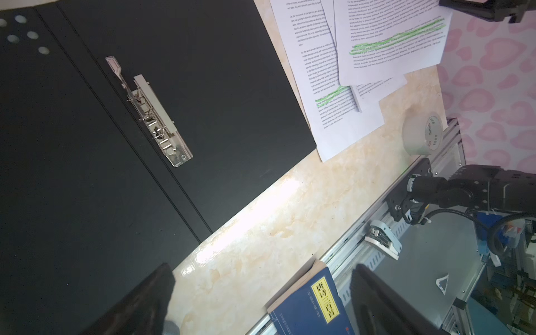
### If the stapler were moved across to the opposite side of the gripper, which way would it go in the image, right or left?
Left

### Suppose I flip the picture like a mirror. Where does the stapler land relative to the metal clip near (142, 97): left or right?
Left

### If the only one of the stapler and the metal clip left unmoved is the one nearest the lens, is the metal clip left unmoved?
Yes

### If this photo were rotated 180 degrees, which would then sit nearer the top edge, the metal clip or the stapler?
The stapler

